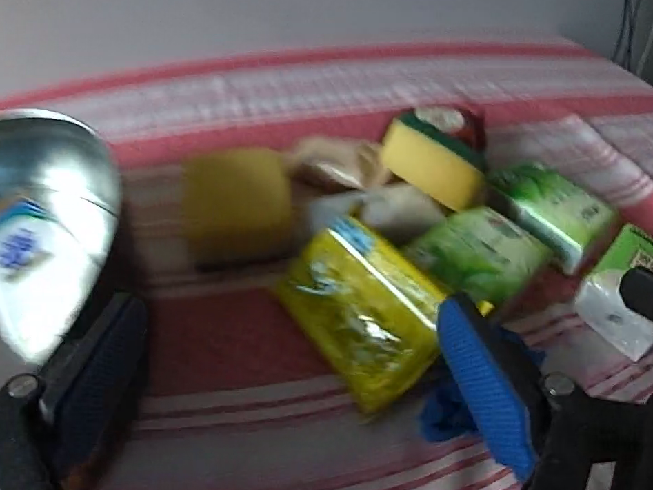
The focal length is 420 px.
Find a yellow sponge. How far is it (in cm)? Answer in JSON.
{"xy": [234, 191], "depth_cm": 21.6}
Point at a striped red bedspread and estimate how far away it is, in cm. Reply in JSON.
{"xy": [250, 487], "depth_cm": 12.4}
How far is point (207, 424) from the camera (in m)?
0.145
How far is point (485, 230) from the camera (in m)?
0.188
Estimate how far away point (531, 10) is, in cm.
56.6
